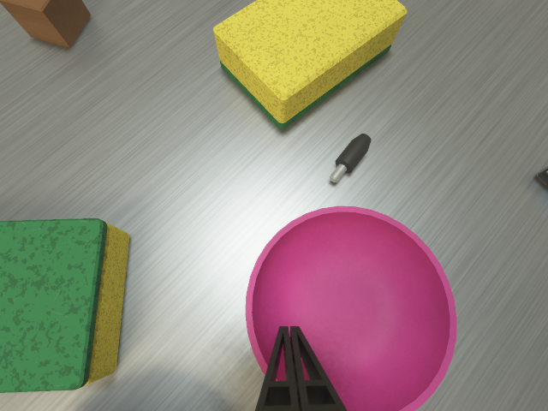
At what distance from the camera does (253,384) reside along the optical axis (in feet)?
0.518

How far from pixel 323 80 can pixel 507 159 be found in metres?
0.122

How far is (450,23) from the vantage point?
0.741ft

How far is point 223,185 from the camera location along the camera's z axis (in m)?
0.189

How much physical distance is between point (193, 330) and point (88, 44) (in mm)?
200

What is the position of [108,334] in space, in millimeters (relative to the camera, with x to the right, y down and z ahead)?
(-78, 60, 151)

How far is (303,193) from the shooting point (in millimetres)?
188

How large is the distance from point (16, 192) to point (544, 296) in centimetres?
29.9

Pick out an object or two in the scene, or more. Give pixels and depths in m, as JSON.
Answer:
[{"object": "plug", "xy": [351, 156], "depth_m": 0.182}, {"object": "bowl", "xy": [356, 306], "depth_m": 0.165}, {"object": "sponge", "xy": [303, 49], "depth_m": 0.178}, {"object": "block", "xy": [50, 19], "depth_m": 0.195}]

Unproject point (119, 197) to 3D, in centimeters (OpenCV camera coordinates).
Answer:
(-8.9, -0.5, 18.6)

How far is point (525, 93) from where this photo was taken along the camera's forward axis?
20.9 centimetres

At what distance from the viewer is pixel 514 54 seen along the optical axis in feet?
0.716

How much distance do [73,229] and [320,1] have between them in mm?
181

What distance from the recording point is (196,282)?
0.172 metres

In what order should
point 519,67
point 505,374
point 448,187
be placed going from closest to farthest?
point 505,374 < point 448,187 < point 519,67

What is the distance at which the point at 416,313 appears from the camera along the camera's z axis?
15.7 cm

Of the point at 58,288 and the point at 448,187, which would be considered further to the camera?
the point at 448,187

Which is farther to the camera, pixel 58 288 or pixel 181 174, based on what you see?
pixel 181 174
